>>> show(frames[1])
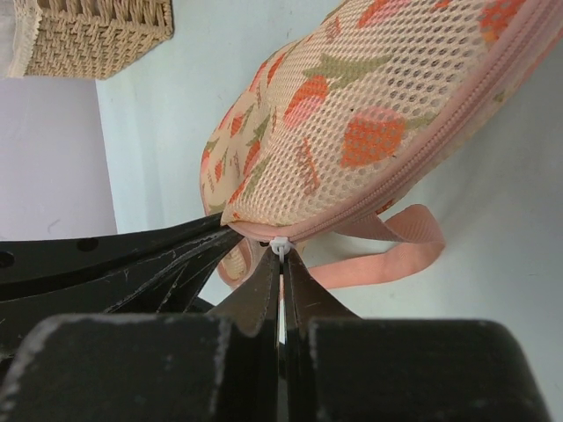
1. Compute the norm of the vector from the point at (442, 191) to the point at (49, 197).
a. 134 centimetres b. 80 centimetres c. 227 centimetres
b
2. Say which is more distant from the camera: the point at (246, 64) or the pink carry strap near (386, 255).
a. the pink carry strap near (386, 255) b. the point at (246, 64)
b
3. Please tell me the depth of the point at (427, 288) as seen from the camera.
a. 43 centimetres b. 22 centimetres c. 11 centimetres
b
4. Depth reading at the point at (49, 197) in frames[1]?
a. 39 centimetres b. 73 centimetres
b
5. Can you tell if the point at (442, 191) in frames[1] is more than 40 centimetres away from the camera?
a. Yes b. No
b
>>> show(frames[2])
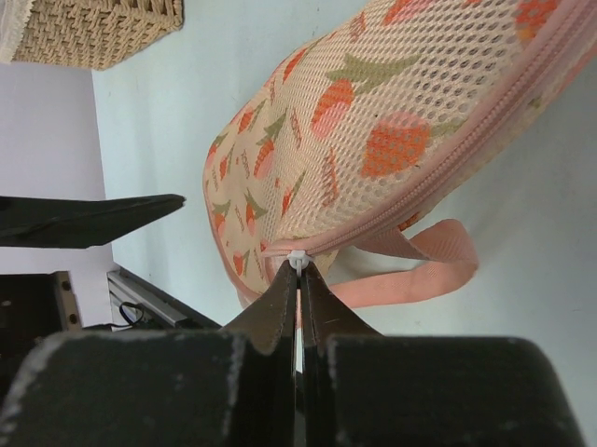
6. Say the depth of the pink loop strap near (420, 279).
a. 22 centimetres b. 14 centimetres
a
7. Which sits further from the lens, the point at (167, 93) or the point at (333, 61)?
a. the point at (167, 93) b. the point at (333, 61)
a
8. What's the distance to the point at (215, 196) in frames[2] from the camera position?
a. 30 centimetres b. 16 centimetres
a
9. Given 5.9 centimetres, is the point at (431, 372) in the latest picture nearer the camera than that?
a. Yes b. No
a
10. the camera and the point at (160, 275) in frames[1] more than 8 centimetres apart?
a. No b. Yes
b
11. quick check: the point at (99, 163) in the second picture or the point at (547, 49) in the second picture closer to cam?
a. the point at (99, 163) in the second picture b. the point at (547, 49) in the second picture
b
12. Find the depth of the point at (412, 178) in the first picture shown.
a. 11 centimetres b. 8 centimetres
a
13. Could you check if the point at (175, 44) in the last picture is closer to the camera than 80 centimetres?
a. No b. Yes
b
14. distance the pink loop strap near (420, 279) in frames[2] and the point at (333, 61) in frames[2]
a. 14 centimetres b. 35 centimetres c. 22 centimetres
a
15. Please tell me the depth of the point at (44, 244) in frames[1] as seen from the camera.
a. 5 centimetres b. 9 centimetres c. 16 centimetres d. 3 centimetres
c
